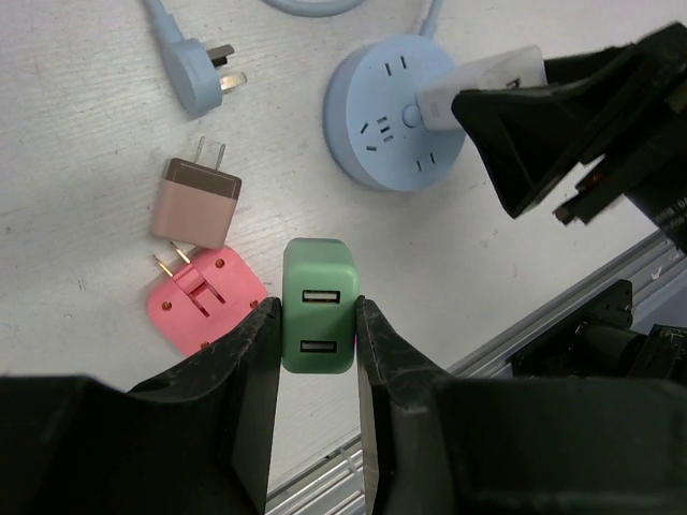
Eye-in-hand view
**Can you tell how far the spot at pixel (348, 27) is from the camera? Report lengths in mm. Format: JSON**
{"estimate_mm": 281}

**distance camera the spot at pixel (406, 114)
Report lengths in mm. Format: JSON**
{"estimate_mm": 276}

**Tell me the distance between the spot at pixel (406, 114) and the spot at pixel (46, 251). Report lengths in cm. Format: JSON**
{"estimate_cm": 22.9}

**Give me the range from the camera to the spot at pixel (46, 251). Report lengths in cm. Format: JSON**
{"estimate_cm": 22.8}

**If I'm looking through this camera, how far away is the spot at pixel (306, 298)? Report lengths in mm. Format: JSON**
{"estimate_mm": 139}

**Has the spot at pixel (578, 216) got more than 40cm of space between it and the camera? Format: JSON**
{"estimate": false}

